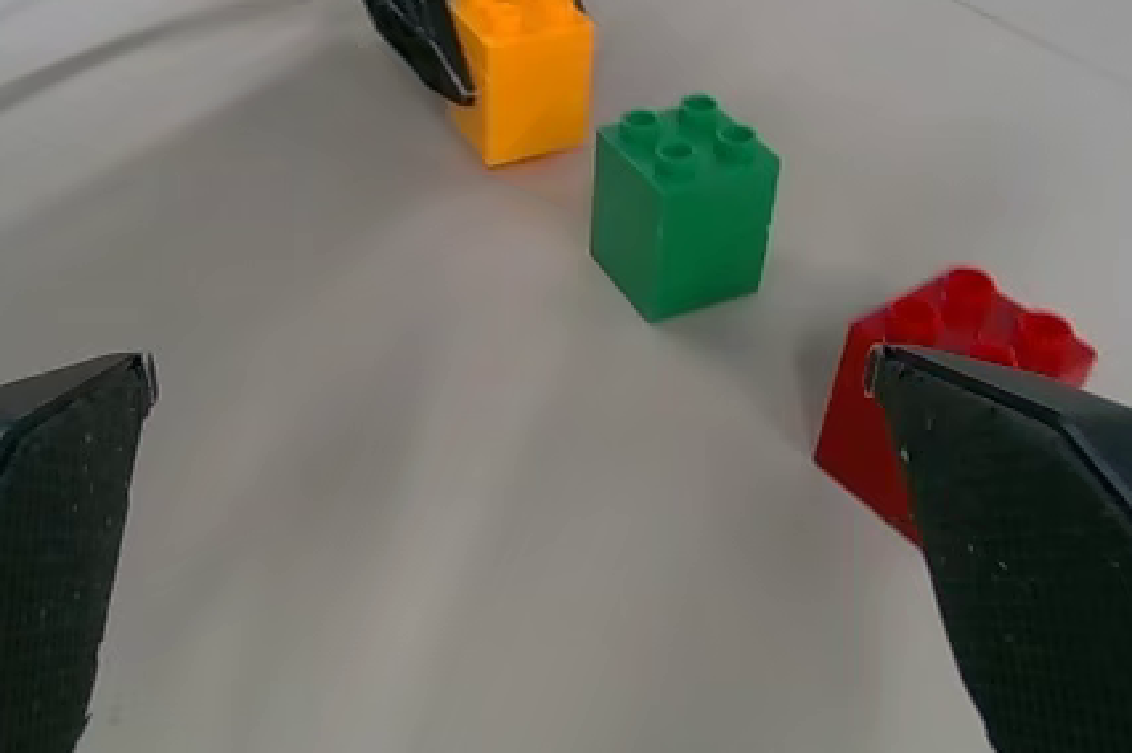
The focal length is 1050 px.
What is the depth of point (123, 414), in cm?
9.5
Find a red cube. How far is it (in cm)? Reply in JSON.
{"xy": [955, 314], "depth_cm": 19.3}
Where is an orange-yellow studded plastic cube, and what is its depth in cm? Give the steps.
Pixel: (526, 35)
Edges: (471, 67), (593, 71)
Apparent size = √((593 − 471)² + (71 − 67)²) = 122 px
Actual size ≈ 3.5 cm
Depth = focal length × actual size ÷ apparent size = 1050 × 3.5 ÷ 122 = 30.1 cm
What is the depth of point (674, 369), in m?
0.24
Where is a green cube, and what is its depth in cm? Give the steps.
Pixel: (685, 176)
Edges: (594, 202), (771, 214)
Apparent size = √((771 − 594)² + (214 − 202)²) = 177 px
Actual size ≈ 4.1 cm
Depth = focal length × actual size ÷ apparent size = 1050 × 4.1 ÷ 177 = 24.3 cm
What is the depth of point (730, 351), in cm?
24.0
